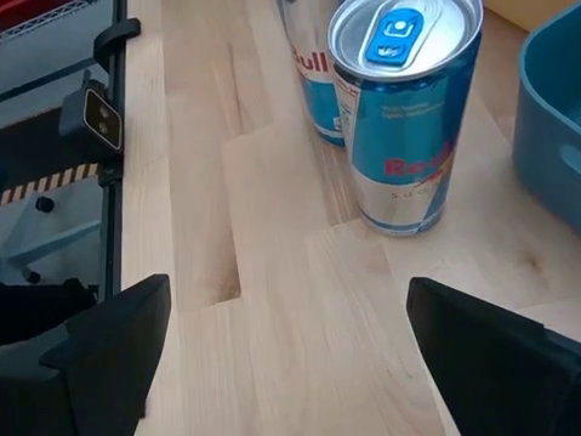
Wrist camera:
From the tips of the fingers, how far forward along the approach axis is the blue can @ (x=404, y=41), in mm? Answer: 54 millimetres
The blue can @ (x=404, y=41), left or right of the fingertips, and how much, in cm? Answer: right: 4.3 centimetres
